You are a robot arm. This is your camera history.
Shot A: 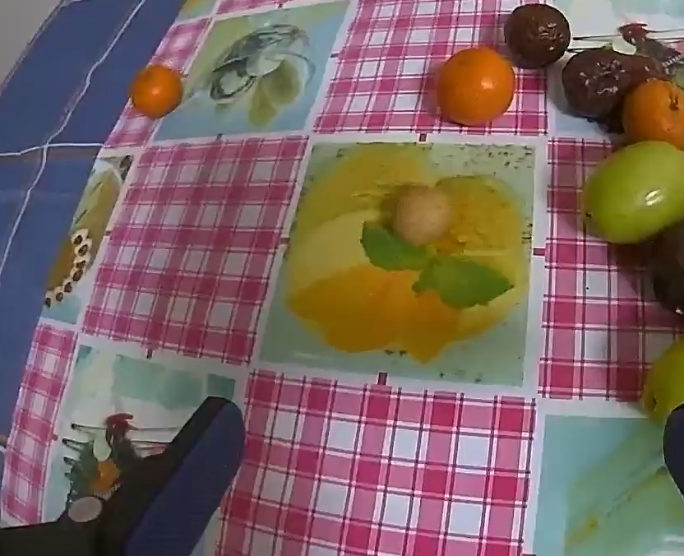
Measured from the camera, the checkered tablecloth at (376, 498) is 0.18 meters away.
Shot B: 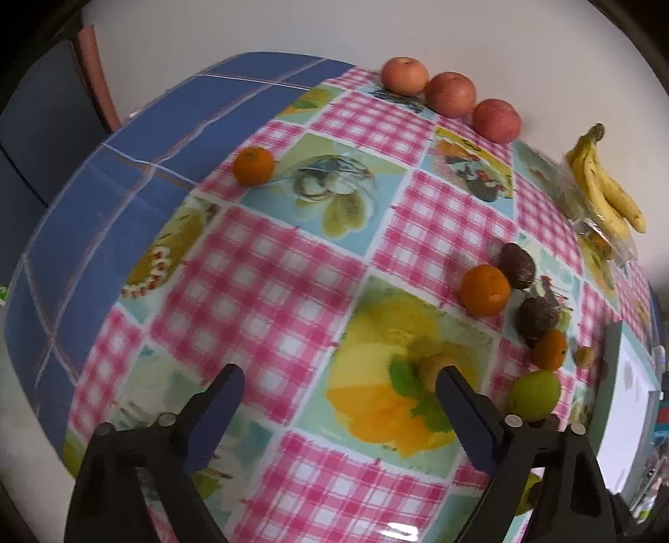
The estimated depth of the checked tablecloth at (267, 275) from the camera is 0.17 meters.
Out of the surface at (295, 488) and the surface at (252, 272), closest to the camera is the surface at (295, 488).
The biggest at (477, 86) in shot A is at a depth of 0.21 meters.
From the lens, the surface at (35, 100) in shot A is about 0.41 meters away.
